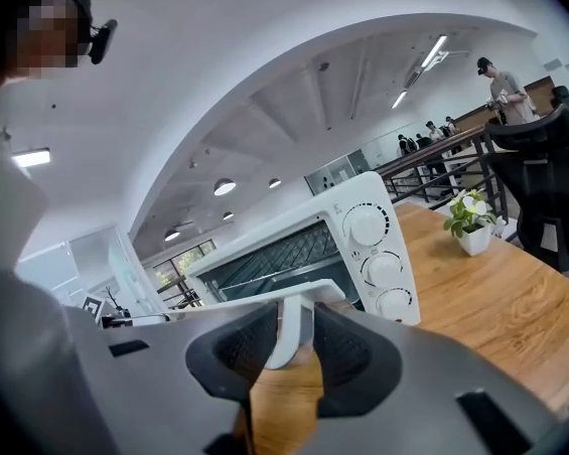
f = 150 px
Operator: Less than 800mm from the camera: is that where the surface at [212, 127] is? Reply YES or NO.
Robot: NO
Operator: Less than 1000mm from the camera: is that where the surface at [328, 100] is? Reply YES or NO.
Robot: NO
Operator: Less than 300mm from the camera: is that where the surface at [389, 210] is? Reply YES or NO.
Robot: YES
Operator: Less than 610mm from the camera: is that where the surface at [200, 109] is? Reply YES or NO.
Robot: NO
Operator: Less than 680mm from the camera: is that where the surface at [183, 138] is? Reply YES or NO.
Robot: NO
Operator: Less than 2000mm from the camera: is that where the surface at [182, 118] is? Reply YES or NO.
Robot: YES
